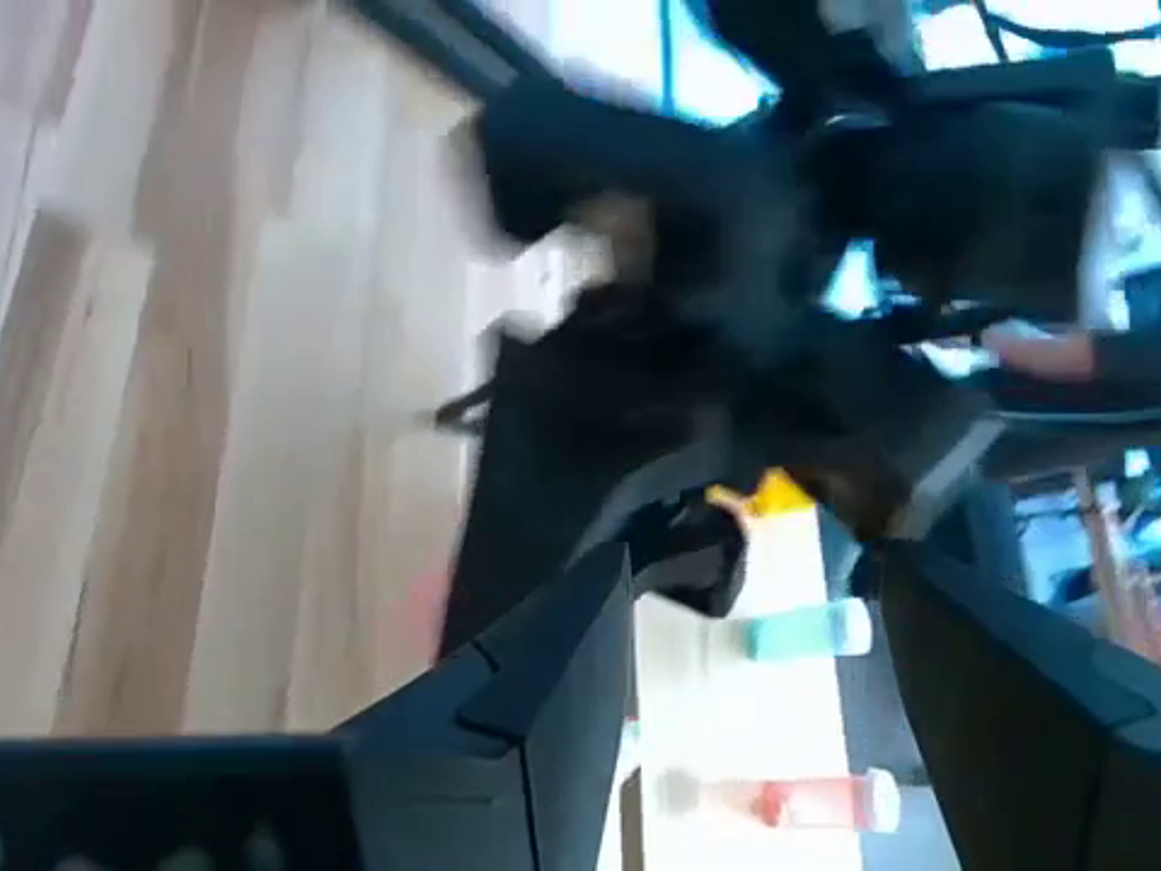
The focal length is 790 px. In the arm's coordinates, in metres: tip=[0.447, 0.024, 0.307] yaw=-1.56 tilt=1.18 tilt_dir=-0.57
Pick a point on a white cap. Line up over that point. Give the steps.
White cap: at (881, 789)
Going straight down, the gripper lands at: (14, 758)
Offset right in the image ≈ 0.279 m
Offset up in the image ≈ 0.001 m
Image right, in the arm's axes = (cos(yaw), sin(yaw)) = (cos(-1.56), sin(-1.56)) = (0.011, -1.000)
Image up, in the arm's axes = (-sin(yaw), cos(yaw)) = (1.000, 0.011)
Move = offset right * image right + offset up * image up = 0.279 * (0.011, -1.000) + 0.001 * (1.000, 0.011) = (0.004, -0.279) m
New position = tip + move = (0.447, 0.024) + (0.004, -0.279) = (0.451, -0.255) m
Length of the move = sqrt(0.004^2 + (-0.279)^2) = 0.279 m
Lined up before the move (within 0.02 m)? 0.279 >= 0.02, so no
